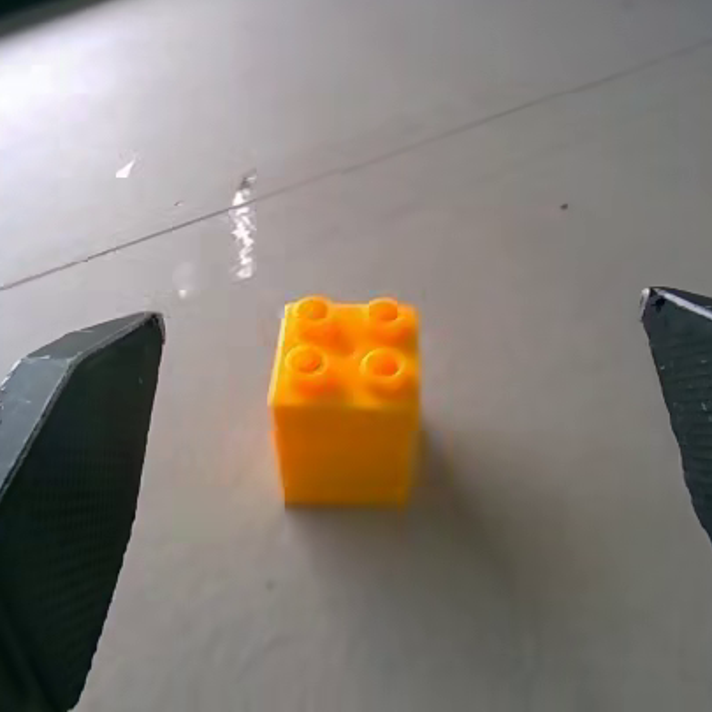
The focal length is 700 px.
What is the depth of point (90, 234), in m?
0.25
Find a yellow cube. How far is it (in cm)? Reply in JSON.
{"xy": [343, 399], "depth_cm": 14.1}
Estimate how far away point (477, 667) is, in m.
0.13
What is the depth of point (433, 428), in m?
0.18
